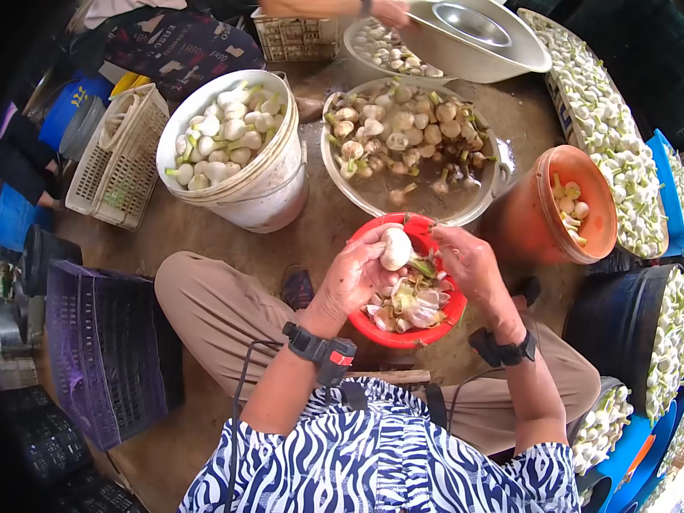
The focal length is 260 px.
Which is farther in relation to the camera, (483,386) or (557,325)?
(557,325)

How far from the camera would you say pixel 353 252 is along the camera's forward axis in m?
0.339

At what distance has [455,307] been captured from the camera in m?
0.528

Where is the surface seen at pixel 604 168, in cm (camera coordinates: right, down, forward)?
(88.1, -32.5, 51.5)

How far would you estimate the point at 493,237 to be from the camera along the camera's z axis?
2.465 ft

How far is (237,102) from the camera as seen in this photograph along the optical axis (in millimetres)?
461

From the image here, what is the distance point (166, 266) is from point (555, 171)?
97.4 cm

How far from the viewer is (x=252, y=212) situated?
56.9 cm

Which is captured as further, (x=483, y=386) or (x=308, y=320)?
(x=483, y=386)

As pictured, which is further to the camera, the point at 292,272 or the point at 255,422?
the point at 292,272

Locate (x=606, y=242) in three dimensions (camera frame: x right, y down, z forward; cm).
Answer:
(70.8, -4.9, 43.2)

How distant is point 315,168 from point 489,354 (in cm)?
72.1

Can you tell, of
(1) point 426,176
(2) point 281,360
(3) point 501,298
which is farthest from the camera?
(1) point 426,176

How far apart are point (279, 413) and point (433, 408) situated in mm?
271

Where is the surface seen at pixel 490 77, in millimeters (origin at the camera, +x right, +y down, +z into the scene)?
(365, -480, 485)

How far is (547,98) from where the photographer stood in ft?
2.982

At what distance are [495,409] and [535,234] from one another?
16.85 inches

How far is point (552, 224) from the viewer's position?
0.433m

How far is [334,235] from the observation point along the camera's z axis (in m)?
0.798

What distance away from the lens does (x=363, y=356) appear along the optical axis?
2.347 ft

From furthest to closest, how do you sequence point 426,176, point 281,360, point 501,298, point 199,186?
point 426,176
point 199,186
point 281,360
point 501,298

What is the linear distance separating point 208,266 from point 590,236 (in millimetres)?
937

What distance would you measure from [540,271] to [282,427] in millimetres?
955
